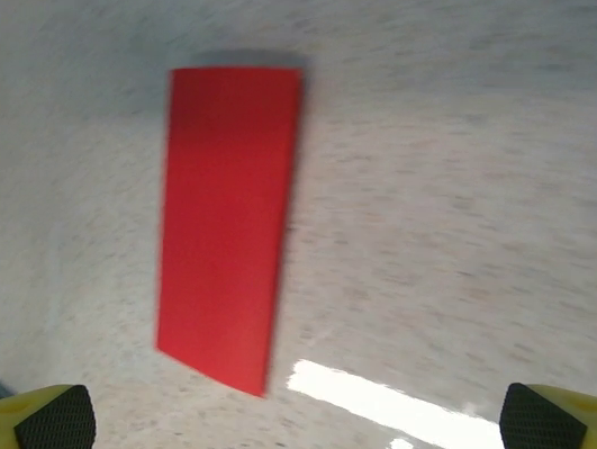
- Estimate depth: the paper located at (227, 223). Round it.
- The camera is 27 centimeters from the paper located at (227, 223).
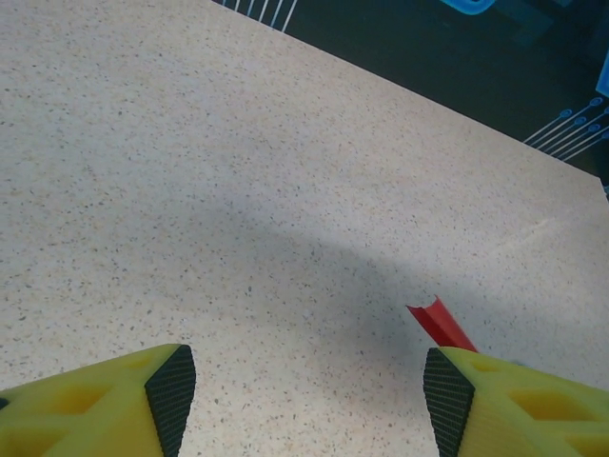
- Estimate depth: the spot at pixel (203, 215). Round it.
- The camera is 38 centimeters from the spot at pixel (203, 215).
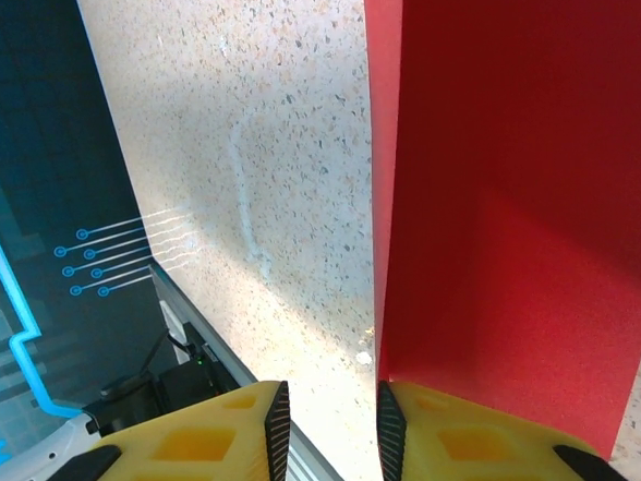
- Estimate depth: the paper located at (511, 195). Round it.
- The camera is 12 centimeters from the paper located at (511, 195).
